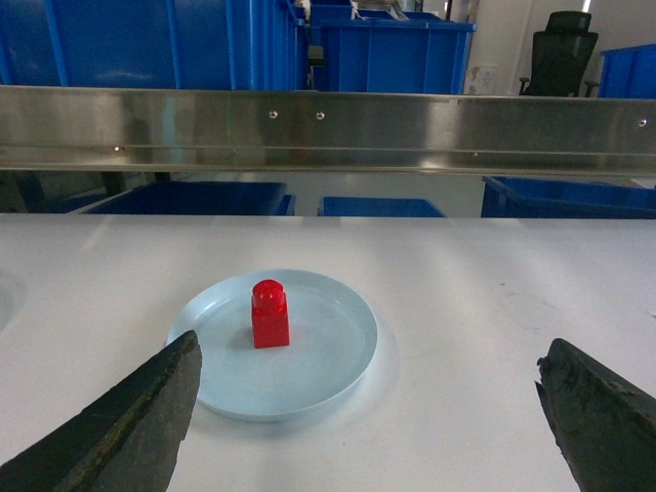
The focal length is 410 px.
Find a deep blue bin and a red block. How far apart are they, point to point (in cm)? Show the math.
Deep blue bin: pixel (508, 197), depth ≈ 88.1 cm
Red block: pixel (270, 317), depth ≈ 34.7 cm
Difference across the image ≈ 46.3 cm
Depth difference = 88.1 - 34.7 = 53.4 cm
Distance = √(difference across the image² + depth difference²) = √(46.3² + 53.4²) = 70.7 cm
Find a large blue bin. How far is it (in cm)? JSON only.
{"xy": [247, 45], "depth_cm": 47.1}
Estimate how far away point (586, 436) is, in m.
0.082
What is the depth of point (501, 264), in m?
0.508
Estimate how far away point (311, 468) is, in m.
0.276
